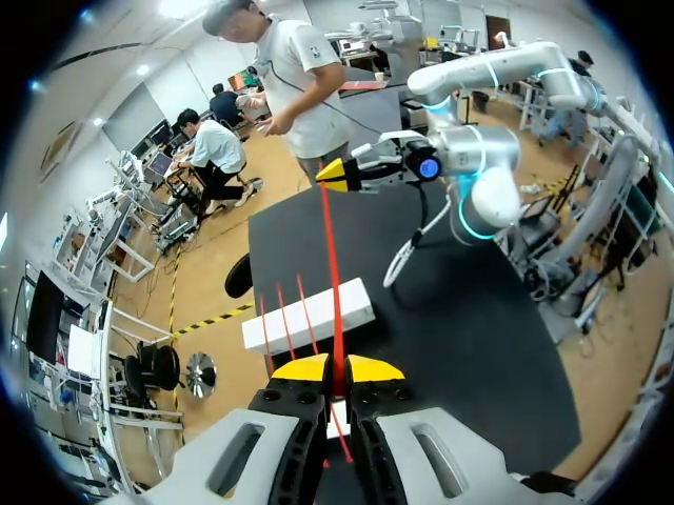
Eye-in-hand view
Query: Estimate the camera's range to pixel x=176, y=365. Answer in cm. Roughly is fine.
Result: 100
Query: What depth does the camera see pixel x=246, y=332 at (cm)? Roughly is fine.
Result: 43
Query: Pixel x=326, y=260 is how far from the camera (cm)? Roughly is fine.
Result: 61
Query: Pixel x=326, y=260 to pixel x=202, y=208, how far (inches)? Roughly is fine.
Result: 94
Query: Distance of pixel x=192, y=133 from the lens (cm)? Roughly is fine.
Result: 143
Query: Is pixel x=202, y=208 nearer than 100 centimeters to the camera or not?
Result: Nope
